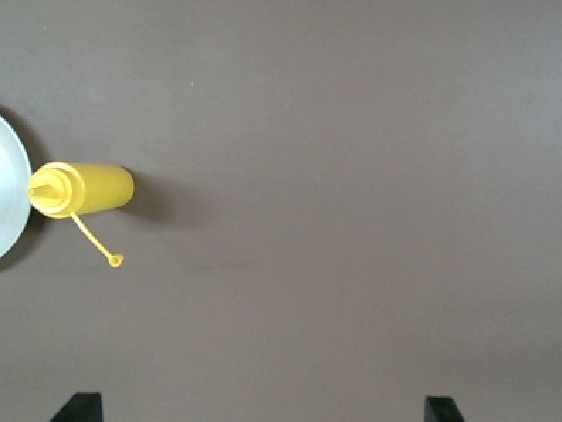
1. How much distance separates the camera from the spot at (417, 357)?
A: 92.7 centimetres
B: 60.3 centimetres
B
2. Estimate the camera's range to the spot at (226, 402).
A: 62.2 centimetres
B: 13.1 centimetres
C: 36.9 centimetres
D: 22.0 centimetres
A
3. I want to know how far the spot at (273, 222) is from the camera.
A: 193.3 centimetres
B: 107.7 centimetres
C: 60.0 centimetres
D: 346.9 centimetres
C
